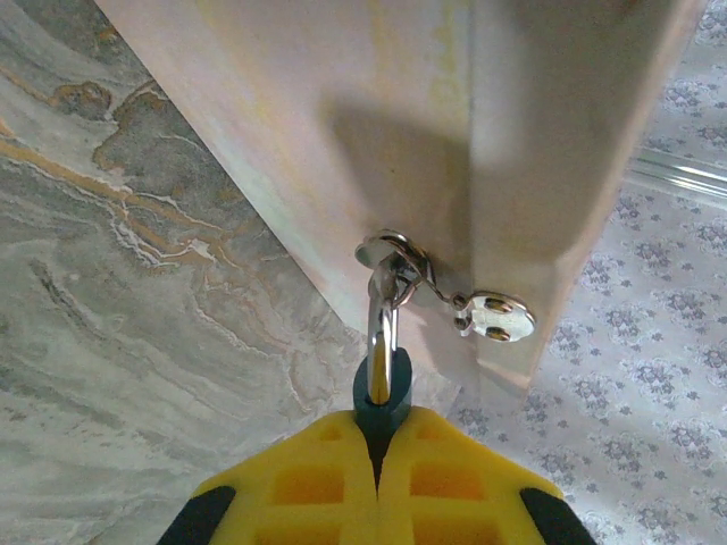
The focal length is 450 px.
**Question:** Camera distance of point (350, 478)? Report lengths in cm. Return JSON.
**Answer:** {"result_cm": 6.6}

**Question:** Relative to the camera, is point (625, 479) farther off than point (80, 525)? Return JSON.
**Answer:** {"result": true}

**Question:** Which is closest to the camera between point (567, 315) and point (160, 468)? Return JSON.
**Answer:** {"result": "point (160, 468)"}

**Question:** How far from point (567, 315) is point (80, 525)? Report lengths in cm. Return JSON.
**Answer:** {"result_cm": 68.2}

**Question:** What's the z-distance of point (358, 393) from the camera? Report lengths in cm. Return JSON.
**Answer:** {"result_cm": 8.5}

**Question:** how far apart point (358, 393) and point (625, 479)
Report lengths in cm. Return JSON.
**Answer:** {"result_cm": 66.9}

